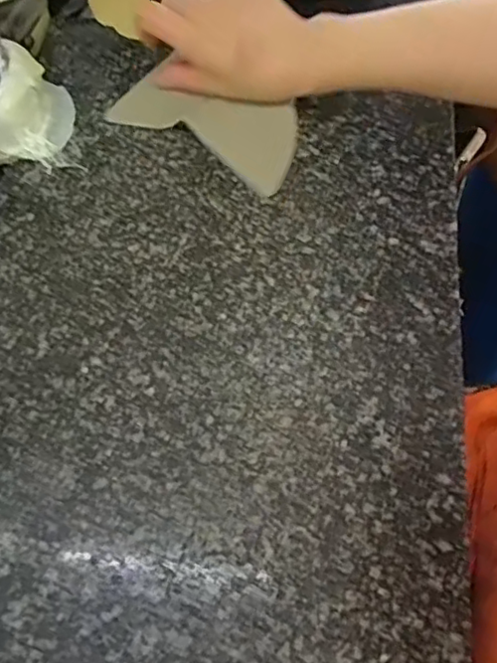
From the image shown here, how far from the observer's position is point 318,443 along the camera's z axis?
1.248 ft

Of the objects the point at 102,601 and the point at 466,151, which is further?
the point at 466,151

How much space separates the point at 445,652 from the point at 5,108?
45.8 centimetres

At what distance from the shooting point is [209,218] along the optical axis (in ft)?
1.470

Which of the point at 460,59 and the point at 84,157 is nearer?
the point at 460,59

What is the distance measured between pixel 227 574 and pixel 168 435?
90 millimetres

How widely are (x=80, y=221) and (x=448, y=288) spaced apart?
27.1cm

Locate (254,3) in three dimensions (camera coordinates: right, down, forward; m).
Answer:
(0.005, -0.226, 0.414)

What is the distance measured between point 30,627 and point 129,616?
0.057 meters

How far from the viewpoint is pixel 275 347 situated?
407mm

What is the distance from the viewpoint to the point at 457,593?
13.47 inches

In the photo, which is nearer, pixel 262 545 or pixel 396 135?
pixel 262 545

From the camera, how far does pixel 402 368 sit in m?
0.394

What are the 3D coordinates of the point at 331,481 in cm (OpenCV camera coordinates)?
(5.1, 9.1, 37.1)

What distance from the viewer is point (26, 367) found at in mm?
415

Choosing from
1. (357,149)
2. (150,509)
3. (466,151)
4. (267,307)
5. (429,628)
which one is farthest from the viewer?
(466,151)

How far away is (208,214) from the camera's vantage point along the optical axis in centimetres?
45.0

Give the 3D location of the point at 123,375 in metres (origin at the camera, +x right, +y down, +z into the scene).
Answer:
(-0.083, 0.029, 0.408)

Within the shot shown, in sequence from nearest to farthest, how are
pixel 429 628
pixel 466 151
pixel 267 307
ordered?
1. pixel 429 628
2. pixel 267 307
3. pixel 466 151

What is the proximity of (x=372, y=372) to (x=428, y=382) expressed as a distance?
0.036 metres

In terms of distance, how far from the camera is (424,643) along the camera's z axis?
1.097 feet

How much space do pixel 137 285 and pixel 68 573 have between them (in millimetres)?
189

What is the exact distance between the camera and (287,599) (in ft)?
1.144
